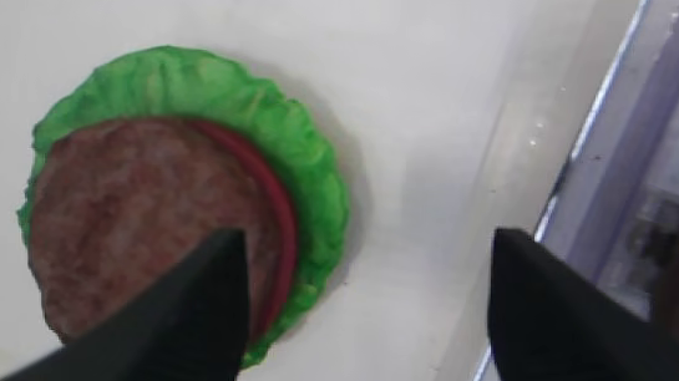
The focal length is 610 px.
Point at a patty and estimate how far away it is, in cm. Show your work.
Position in the image: (132, 191)
Edge pixels: (31, 231), (276, 225)
Span in pixels = √((276 - 31)² + (231 - 225)²) = 245 px
Physical span ≈ 7.9 cm
Distance = focal length · physical span / span in pixels = 610 · 7.9 / 245 = 19.7 cm
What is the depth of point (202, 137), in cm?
19.3
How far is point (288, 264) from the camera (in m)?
0.20
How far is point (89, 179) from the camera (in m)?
0.19
